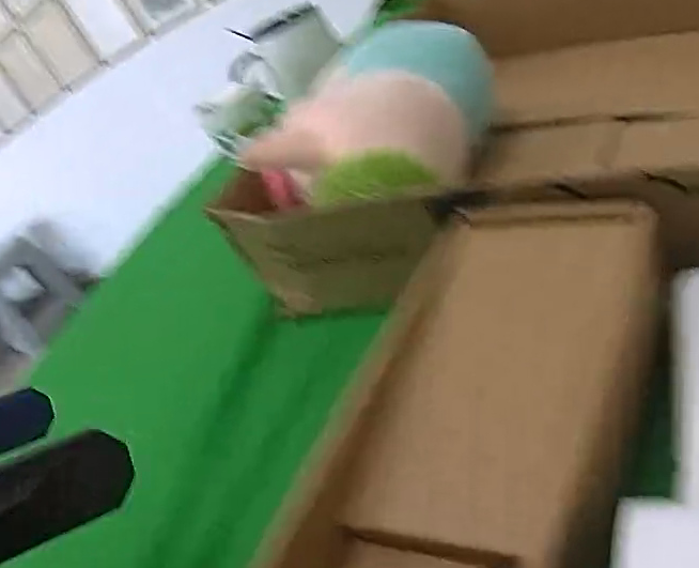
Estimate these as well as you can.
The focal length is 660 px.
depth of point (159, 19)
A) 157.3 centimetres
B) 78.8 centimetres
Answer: A
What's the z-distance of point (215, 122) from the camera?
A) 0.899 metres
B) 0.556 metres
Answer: B
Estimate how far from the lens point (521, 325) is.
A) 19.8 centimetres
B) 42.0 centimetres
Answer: A
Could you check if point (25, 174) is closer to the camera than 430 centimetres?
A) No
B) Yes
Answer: B
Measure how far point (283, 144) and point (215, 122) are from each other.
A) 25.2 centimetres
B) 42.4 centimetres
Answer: A
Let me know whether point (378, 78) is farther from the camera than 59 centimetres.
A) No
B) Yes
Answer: A
